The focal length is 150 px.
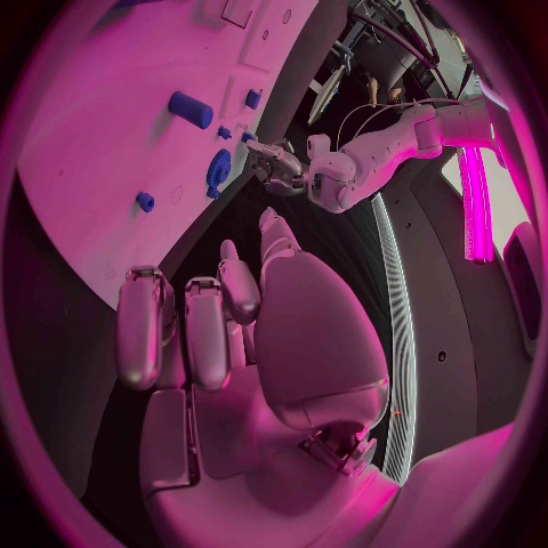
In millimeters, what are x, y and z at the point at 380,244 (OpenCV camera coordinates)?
(1634, -348, 1913)

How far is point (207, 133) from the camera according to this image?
0.528 ft

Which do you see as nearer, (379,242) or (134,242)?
(134,242)

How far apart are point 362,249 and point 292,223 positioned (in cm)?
94.2

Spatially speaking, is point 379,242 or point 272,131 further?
point 379,242

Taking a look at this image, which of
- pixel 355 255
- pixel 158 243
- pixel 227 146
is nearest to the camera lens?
pixel 158 243

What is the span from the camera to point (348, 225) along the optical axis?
4.588ft

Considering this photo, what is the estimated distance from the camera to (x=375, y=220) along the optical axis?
2.243 meters

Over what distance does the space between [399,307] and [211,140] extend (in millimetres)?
1900

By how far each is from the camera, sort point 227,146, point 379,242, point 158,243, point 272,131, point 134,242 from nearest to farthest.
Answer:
point 134,242
point 158,243
point 227,146
point 272,131
point 379,242

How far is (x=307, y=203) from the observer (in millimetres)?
1095

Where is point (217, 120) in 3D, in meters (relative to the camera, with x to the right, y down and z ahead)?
(-0.072, -0.169, 0.164)

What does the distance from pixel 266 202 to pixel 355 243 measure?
982 millimetres

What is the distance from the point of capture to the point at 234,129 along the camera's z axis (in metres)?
0.221

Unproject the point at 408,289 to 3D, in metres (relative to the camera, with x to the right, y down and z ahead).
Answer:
(1.527, 0.134, 1.294)

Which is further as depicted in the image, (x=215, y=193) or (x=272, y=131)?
(x=272, y=131)

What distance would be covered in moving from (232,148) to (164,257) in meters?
0.209

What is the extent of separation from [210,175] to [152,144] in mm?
143

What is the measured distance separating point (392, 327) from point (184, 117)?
1.842m

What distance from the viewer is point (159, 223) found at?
0.168 m

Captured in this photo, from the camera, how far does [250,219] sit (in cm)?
71.4

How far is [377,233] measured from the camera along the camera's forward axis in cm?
202.2

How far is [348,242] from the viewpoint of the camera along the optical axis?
4.114 ft
